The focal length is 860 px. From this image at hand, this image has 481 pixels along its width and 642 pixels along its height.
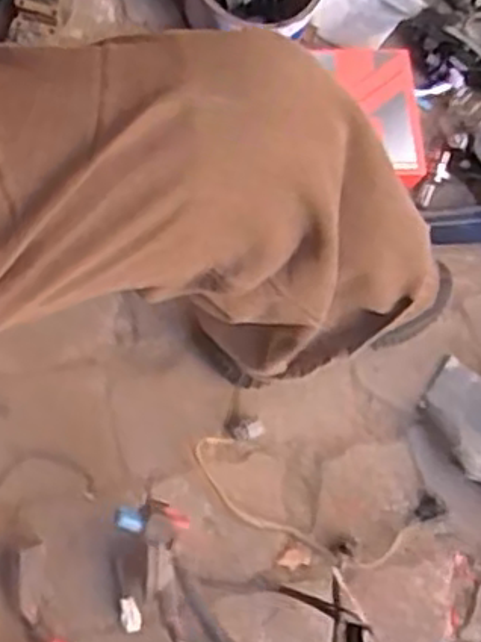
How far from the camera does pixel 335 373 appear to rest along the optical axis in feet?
3.038

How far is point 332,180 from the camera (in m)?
0.490

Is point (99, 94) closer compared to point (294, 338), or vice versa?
point (99, 94)

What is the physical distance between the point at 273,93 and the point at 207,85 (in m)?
0.035

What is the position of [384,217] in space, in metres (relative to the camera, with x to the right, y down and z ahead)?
(0.104, -0.077, 0.626)

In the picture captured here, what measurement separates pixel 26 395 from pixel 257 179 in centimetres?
51.8

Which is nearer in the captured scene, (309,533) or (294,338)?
(294,338)

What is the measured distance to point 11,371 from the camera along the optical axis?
89.4cm

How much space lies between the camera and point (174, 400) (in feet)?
2.945

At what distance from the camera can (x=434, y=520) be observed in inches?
35.61

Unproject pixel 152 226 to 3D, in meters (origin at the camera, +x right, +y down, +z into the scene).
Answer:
(-0.047, -0.051, 0.446)

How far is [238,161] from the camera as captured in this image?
1.439 ft

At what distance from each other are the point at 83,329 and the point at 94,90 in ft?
1.650

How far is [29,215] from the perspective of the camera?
1.405ft

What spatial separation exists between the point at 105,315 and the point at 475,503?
1.371ft

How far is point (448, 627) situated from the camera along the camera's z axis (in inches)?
34.99

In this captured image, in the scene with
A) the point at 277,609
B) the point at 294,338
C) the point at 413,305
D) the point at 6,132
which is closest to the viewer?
the point at 6,132

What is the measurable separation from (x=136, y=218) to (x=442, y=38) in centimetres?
68.5

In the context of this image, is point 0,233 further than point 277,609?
No

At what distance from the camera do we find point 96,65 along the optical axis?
43.8 centimetres

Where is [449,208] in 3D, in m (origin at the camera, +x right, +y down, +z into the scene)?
(0.233, -0.129, 0.967)

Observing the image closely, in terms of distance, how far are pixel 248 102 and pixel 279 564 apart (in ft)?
1.842

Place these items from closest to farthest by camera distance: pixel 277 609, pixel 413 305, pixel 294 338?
pixel 294 338
pixel 413 305
pixel 277 609
